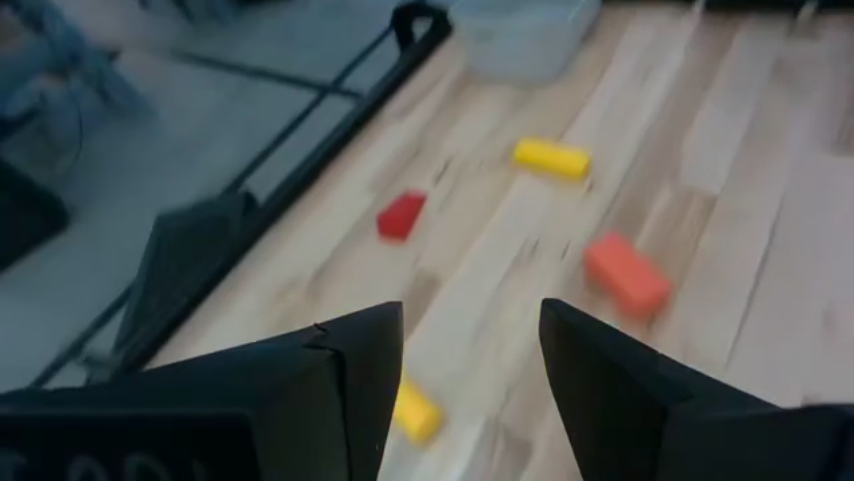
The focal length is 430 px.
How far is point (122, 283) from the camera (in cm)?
182.9
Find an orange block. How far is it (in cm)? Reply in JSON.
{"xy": [621, 269], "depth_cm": 32.9}
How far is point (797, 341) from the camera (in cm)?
29.6
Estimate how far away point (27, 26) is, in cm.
238.7
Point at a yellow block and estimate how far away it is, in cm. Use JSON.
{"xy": [547, 155], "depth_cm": 43.3}
